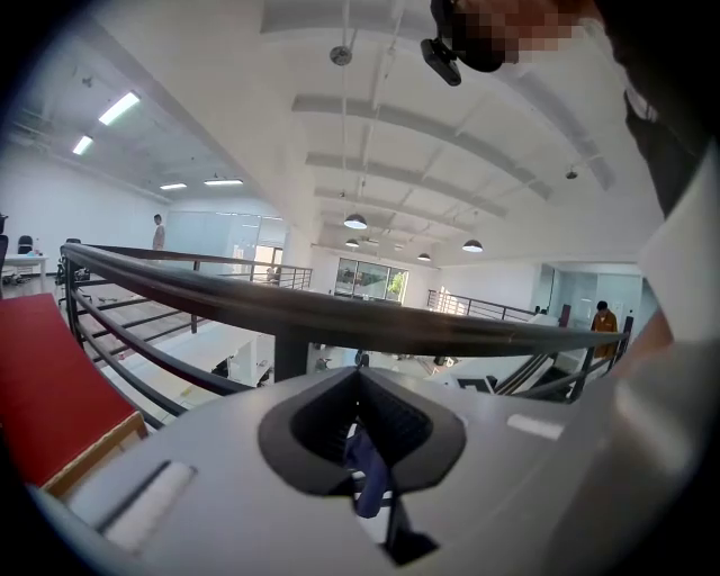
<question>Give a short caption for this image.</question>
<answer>Fisheye view over an indoor balcony</answer>
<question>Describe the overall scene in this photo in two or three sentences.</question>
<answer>A fisheye view from an upper level looks past a dark metal railing into a bright, white-walled indoor space with a curved, beamed ceiling. A pale surface with a black piece is in the foreground, and a red surface is at the left. A few people are visible, including one in a brownish-yellow top on the right.</answer>
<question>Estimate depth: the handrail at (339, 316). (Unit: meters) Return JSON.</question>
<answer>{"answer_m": 0.25}</answer>
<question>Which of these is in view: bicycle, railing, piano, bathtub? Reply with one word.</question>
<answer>Railing</answer>
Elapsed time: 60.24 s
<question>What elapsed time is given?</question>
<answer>The elapsed time given is 60.24 s.</answer>
